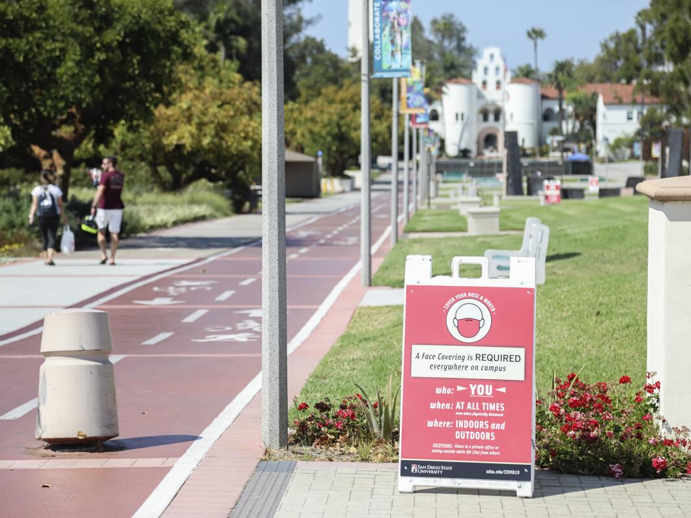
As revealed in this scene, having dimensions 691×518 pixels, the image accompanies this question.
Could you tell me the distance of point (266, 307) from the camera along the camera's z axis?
286 inches

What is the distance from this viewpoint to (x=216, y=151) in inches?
1704

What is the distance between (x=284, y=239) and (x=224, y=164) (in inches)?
1465

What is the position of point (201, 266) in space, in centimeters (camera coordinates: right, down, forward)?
(-289, 15, 2195)

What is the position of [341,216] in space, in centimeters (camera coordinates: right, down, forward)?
(-18, -171, 4429)

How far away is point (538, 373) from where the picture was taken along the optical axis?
9677mm

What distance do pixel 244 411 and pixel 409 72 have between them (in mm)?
12039

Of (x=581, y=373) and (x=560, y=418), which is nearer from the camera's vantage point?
(x=560, y=418)

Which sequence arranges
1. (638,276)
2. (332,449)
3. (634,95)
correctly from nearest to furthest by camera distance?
(332,449), (638,276), (634,95)

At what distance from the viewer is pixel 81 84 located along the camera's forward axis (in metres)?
23.8

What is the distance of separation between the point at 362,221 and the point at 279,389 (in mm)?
11482

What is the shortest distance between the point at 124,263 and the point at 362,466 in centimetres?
1604

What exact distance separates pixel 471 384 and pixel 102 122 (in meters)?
23.5

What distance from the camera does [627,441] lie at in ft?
22.3

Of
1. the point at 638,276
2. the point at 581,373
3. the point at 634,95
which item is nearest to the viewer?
the point at 581,373

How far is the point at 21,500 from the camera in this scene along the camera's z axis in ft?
20.6

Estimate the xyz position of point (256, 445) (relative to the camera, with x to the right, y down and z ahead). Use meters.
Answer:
(-0.61, 1.27, 7.46)

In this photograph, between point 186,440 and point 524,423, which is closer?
point 524,423

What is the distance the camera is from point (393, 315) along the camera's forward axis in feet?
45.7

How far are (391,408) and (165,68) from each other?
821 inches

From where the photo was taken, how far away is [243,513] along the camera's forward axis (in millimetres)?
5920

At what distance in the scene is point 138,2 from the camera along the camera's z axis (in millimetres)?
26071

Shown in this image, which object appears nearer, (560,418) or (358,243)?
(560,418)
